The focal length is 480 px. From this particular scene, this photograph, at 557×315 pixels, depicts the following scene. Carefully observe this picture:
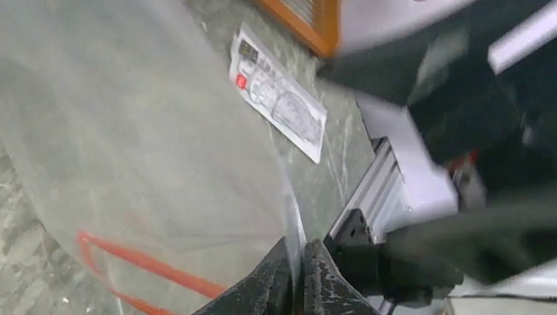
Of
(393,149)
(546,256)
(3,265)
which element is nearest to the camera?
(546,256)

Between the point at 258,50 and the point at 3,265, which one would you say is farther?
the point at 258,50

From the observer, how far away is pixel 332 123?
657mm

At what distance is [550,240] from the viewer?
0.182 meters

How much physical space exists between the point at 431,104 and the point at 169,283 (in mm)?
249

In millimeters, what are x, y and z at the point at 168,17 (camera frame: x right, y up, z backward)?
(-94, 122, -437)

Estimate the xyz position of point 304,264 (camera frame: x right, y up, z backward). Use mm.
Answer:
(6, -25, -113)

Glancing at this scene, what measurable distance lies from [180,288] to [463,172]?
24.9cm

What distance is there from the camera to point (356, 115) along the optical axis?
28.57 inches

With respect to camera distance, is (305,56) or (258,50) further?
(305,56)

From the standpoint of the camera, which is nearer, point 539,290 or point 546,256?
point 546,256

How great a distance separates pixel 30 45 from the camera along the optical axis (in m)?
0.330

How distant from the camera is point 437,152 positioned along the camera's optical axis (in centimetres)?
23.8

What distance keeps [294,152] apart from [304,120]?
5.0 cm

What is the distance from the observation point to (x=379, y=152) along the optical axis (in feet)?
2.542

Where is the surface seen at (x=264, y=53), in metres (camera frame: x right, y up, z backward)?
(-0.014, 0.115, -0.545)

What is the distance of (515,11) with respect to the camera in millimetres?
196

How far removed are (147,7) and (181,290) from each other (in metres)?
0.235

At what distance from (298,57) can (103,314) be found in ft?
1.270

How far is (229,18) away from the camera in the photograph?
0.510m

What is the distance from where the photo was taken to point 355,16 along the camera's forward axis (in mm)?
727

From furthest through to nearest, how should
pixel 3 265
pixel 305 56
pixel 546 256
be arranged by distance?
pixel 305 56, pixel 3 265, pixel 546 256

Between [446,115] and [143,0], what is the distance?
0.285 meters
